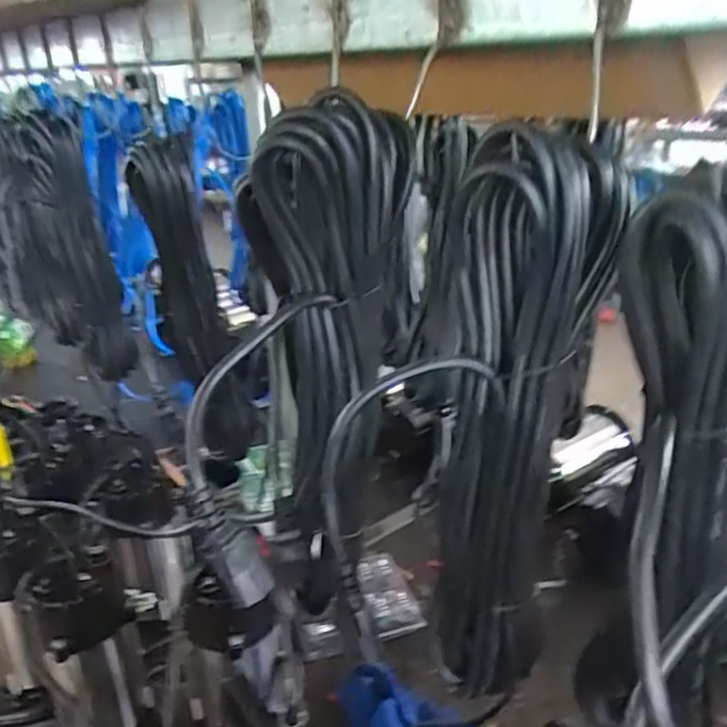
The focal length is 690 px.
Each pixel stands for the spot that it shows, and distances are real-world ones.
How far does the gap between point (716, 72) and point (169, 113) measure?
1.07 metres

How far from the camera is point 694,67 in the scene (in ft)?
1.25

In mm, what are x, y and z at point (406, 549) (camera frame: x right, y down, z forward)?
(70, 303, 1124)

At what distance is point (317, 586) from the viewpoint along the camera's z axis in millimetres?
488

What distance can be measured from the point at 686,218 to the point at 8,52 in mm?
1010

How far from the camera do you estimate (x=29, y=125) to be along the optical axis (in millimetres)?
778

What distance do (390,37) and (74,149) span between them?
489 millimetres

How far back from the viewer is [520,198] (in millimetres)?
340

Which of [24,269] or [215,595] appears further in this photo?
[24,269]

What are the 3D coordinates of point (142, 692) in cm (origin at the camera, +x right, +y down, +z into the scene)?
(-24.3, 36.2, 75.9)

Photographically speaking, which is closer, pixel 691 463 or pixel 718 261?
pixel 718 261

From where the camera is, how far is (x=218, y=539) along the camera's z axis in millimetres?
348

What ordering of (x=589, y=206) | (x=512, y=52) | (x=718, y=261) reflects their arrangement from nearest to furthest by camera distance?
(x=718, y=261) → (x=589, y=206) → (x=512, y=52)

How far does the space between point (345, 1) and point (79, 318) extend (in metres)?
0.75

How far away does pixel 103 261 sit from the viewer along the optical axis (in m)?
0.93

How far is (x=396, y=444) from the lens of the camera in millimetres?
1275

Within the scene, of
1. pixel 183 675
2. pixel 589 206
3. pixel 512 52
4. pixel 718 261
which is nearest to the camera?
pixel 718 261

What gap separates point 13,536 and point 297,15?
1.908 ft

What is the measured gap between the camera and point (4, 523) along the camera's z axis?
74.8cm

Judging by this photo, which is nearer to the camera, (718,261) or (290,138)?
(718,261)

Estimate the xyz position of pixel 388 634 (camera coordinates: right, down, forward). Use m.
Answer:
(0.034, 0.365, 0.930)

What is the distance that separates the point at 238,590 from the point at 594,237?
9.85 inches

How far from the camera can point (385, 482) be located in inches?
47.42
